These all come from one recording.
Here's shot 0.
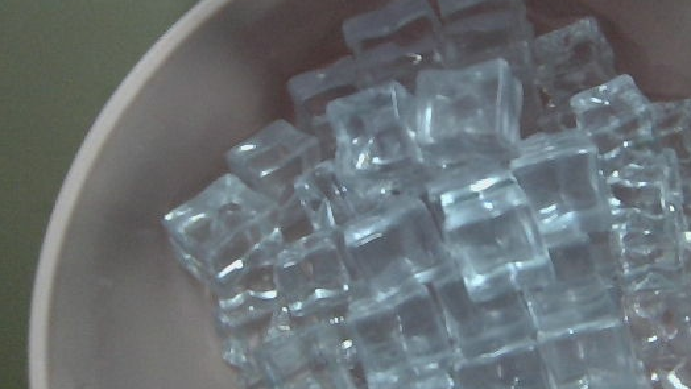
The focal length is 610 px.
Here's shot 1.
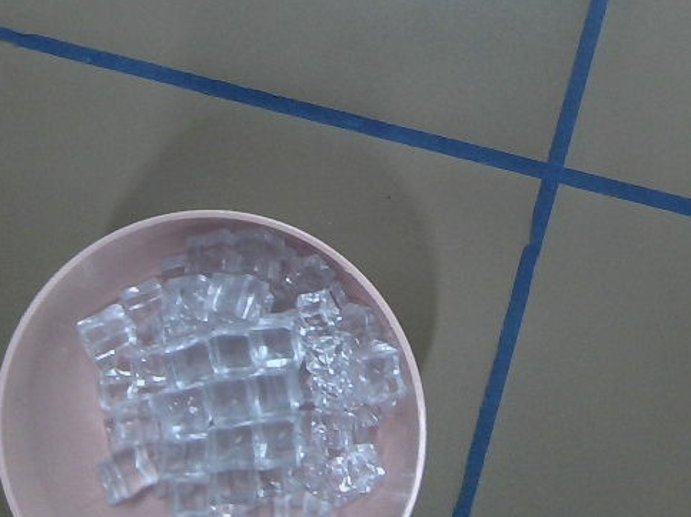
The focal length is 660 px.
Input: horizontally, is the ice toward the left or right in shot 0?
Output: Right
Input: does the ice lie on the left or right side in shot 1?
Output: Left
